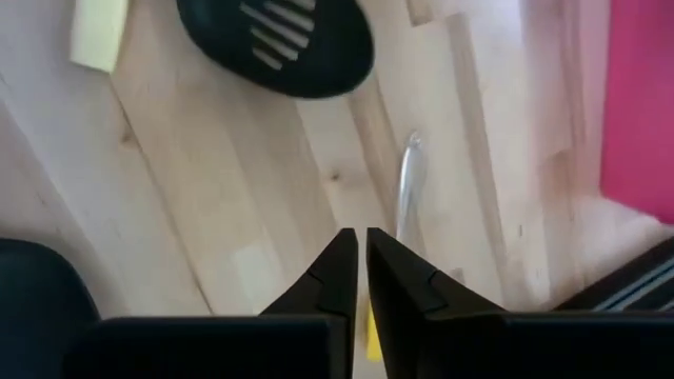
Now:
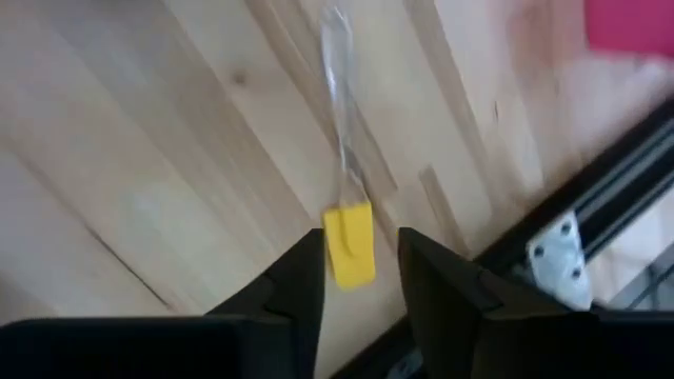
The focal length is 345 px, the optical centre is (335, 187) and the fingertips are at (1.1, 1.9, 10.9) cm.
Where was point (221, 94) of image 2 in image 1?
[319, 185]
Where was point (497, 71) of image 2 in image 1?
[527, 201]
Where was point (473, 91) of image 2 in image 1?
[506, 214]
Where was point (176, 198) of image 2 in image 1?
[262, 259]
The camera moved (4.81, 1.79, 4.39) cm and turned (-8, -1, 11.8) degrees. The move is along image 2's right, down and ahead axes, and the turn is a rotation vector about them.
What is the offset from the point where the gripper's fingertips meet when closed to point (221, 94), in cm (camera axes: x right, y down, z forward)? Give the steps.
Same point in image 1: (319, 185)
Lens distortion: small
With the camera's turn undone = (319, 185) rotated by (8, 1, -11.8) degrees = (320, 140)
Shift in x = 320 - 221 = 99 px
Pixels from centre = 320 - 335 = -15 px
Depth = (focal length × move right - pixels from centre × move ahead) / shift = (345 × 4.81 - (-15) × 4.39) / 99 = (1659.45 - (-65.85)) / 99 = 1725.3 / 99 = 17.4 cm
Right of the camera = (x - centre x) × depth / focal length = (221 - 335) × 17.4 / 345 = -5.7 cm
Down from the camera = (y - centre y) × depth / focal length = (94 - 187) × 17.4 / 345 = -4.7 cm
Offset = (right, down, depth) - fingertips = (-5.7, -4.7, 17.4) - (1.1, 1.9, 10.9) = (-6.8, -6.6, 6.5) cm
Between the fingers? no
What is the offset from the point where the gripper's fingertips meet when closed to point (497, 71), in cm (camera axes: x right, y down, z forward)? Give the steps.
Same point in image 1: (527, 201)
Lens distortion: small
With the camera's turn undone = (527, 201) rotated by (8, 1, -11.8) degrees = (531, 112)
Shift in y = 112 - 71 = 41 px
Pixels from centre = 112 - 187 = -75 px
Depth = (focal length × move down - pixels from centre × move ahead) / shift = (345 × 1.79 - (-75) × 4.39) / 41 = (617.55 - (-329.25)) / 41 = 946.8 / 41 = 23.1 cm
Right of the camera ≈ 11.0 cm
Down from the camera ≈ -7.9 cm
Offset = (right, down, depth) - fingertips = (11.0, -7.9, 23.1) - (1.1, 1.9, 10.9) = (9.9, -9.8, 12.2) cm
Between the fingers? no
